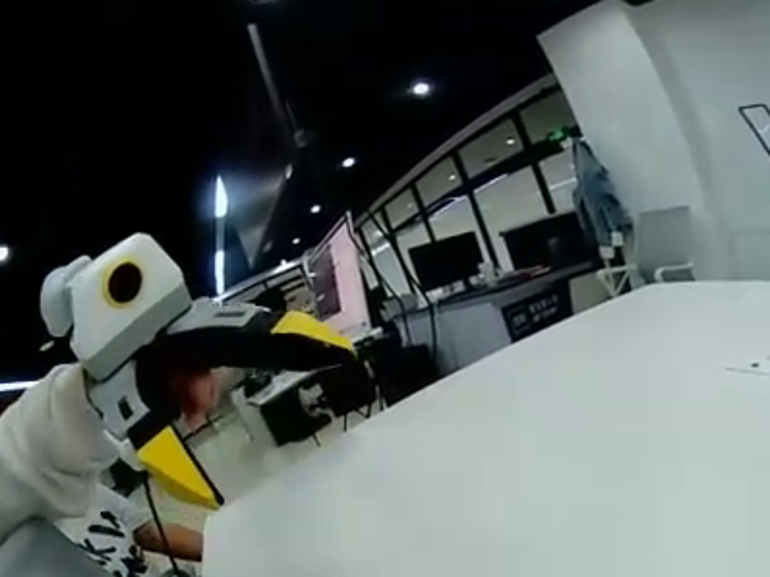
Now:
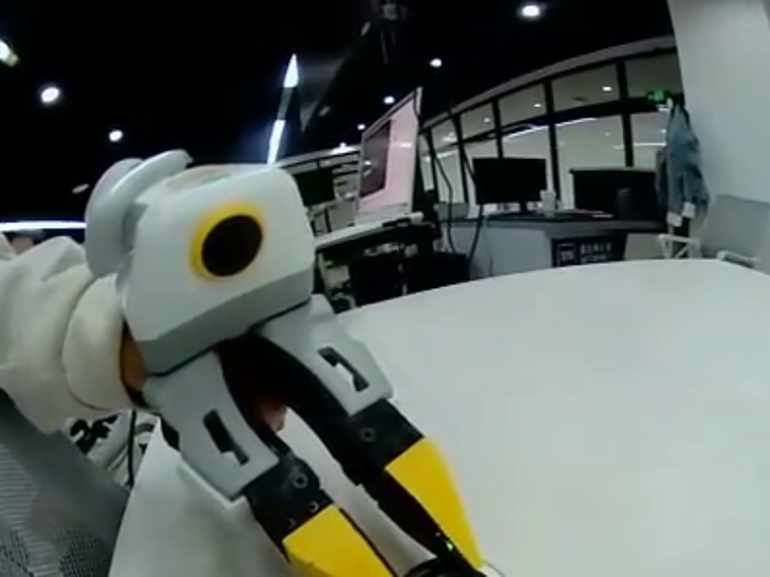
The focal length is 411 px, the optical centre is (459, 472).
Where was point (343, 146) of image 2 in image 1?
[284, 263]
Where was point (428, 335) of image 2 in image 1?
[419, 443]
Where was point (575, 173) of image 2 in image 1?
[505, 235]
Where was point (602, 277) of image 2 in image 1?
[551, 339]
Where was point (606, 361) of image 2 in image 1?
[569, 425]
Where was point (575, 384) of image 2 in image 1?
[548, 454]
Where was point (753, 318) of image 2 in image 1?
[690, 336]
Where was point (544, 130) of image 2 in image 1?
[465, 200]
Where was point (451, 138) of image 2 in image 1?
[381, 231]
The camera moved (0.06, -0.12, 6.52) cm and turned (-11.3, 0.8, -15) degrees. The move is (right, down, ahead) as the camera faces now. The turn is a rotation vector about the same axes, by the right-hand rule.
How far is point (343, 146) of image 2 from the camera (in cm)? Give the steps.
Same point in image 1: (284, 263)
Lens distortion: too large to triangulate
Estimated depth ≈ 351.7 cm
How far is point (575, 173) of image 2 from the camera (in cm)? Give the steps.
Same point in image 1: (505, 235)
Lens distortion: too large to triangulate
Estimated depth ≈ 262.4 cm
